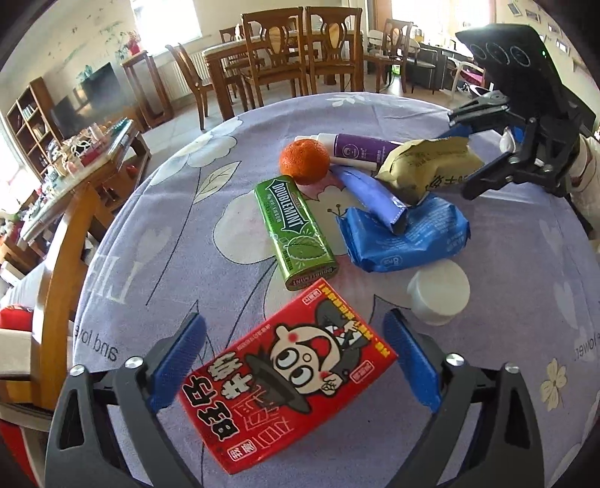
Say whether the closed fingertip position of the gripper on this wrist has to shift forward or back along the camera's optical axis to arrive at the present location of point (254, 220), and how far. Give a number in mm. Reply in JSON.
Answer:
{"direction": "forward", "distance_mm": 28}

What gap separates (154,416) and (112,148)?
1.767 meters

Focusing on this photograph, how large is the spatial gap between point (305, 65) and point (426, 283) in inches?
73.53

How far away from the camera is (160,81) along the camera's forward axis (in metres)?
1.901

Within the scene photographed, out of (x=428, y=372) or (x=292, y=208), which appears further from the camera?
(x=292, y=208)

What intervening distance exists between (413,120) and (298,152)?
0.619 ft

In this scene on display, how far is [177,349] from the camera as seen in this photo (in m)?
0.079

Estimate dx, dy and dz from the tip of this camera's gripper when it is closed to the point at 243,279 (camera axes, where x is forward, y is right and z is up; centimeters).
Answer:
(0.3, -3.0, 1.8)

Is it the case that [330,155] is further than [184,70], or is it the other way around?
[184,70]

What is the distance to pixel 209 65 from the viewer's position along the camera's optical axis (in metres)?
1.258

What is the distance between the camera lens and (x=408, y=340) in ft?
0.268

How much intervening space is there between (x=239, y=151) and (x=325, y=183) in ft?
0.351

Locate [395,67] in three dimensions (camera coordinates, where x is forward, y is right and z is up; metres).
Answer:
(2.162, 1.369, 2.484)

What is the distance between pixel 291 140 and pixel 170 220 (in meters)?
0.140

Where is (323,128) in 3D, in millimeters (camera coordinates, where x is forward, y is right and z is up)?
(229, 32, 135)

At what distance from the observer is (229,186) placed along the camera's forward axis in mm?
185

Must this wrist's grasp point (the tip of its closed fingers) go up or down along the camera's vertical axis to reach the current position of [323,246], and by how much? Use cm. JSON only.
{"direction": "up", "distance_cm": 3.7}

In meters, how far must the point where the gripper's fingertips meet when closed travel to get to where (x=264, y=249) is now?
0.043

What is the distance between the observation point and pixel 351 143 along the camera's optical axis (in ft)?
0.534

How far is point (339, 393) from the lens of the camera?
0.074 metres

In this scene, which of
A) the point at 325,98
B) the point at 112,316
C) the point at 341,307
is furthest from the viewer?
the point at 325,98

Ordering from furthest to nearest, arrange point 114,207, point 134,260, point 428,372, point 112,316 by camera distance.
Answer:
point 114,207, point 134,260, point 112,316, point 428,372

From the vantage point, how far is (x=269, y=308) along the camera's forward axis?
12.2 centimetres

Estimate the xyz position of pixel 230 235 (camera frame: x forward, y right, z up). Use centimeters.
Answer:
(15.4, -4.4, 1.1)

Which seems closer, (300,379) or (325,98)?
(300,379)

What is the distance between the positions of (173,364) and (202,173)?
18.4cm

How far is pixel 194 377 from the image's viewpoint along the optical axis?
84 millimetres
